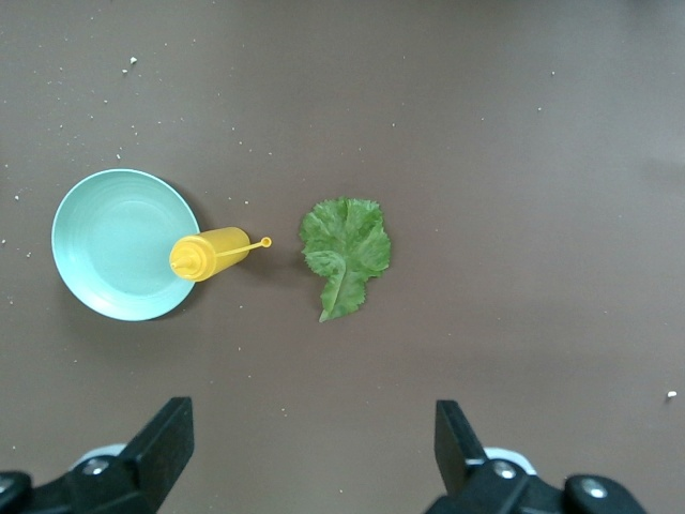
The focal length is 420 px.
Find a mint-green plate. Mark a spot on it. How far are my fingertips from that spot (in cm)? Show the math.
Where the fingertips would meet: at (317, 409), depth ≈ 16.4 cm
Mint-green plate: at (122, 218), depth ≈ 54.9 cm
Forward = object depth - fingertip depth = 54.9 - 16.4 = 38.5 cm
Right of the fingertips ≈ -28.6 cm
Down from the fingertips ≈ -11.3 cm
Distance = sqrt(forward^2 + right^2 + down^2) = sqrt(38.5^2 + (-28.6)^2 + (-11.3)^2) = 49.3 cm
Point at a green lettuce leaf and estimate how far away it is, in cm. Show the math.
Pixel: (344, 236)
Edges: (334, 199), (360, 303)
Size in pixels = sqrt((360 - 334)^2 + (303 - 199)^2) = 107 px
Actual size ≈ 14.2 cm
Distance = focal length * actual size / size in pixels = 420 * 14.2 / 107 = 55.7 cm
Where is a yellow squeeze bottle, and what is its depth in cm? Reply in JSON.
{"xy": [206, 254], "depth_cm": 40.6}
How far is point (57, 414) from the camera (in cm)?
59.9
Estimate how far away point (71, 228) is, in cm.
54.1
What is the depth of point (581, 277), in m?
0.554
